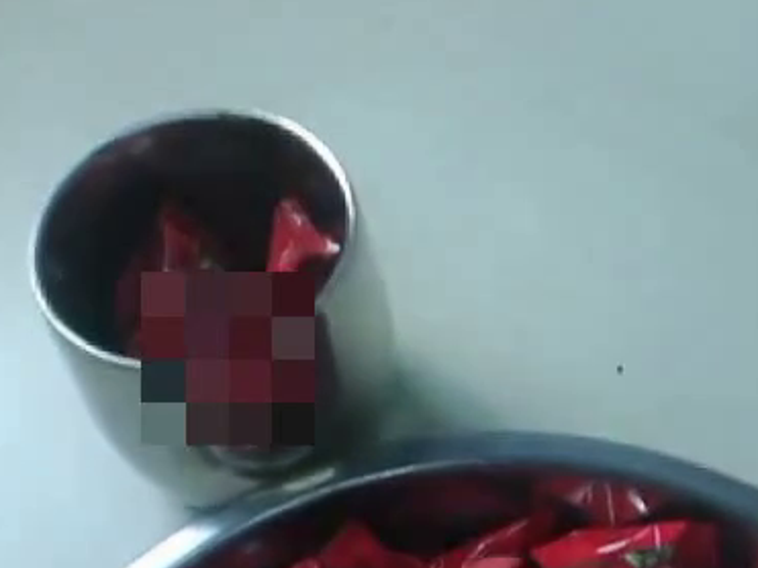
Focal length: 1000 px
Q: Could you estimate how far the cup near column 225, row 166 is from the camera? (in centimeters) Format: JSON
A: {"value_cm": 22.9}
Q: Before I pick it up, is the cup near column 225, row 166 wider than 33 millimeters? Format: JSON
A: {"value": true}
